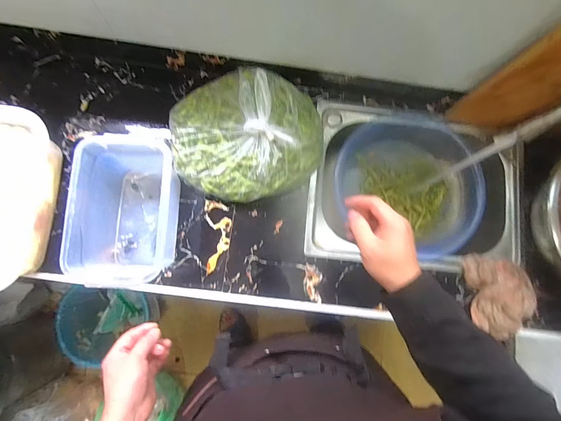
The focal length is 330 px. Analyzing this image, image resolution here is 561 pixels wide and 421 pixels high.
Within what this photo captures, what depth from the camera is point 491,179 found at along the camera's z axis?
0.730 metres

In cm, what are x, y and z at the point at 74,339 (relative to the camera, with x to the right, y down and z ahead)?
(-68.2, 42.7, 108.0)

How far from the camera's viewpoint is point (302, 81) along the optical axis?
68.7 centimetres

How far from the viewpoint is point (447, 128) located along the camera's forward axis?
0.706 m

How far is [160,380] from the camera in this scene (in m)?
1.158

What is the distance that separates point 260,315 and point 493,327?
3.031 feet

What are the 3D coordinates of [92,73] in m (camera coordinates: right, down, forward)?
(-0.378, -0.276, 0.657)

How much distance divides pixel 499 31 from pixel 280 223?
0.471 m

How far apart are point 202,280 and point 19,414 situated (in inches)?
34.78

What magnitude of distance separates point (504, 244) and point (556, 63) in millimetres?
366

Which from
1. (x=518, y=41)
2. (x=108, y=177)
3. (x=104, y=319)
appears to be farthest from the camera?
(x=104, y=319)

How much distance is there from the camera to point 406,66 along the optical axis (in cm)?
58.2

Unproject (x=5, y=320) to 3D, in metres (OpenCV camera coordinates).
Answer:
(-0.806, 0.321, 0.955)

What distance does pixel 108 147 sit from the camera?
1.783 feet

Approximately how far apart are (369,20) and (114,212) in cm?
56.1

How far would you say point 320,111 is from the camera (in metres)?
0.707

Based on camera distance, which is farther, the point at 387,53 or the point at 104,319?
the point at 104,319

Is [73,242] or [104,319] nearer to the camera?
[73,242]

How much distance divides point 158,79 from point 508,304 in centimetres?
81.8

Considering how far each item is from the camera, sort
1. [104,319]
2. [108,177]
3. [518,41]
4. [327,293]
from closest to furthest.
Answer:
[518,41] < [108,177] < [327,293] < [104,319]

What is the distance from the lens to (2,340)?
95.6 centimetres

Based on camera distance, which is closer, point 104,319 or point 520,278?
point 520,278

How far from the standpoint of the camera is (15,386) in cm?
100.6
